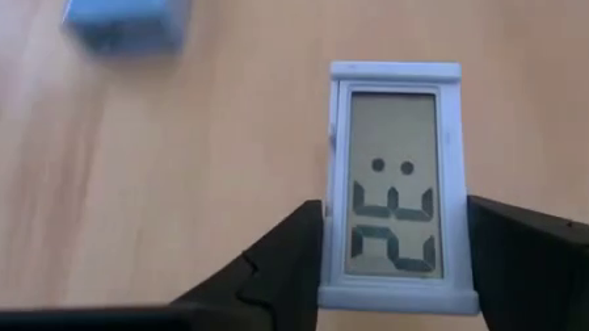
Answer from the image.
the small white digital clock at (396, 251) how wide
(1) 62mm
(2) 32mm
(2) 32mm
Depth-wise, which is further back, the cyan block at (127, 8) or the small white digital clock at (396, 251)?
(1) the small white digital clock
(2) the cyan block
(2) the cyan block
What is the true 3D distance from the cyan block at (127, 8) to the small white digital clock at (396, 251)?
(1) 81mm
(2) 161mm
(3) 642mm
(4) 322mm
(2) 161mm
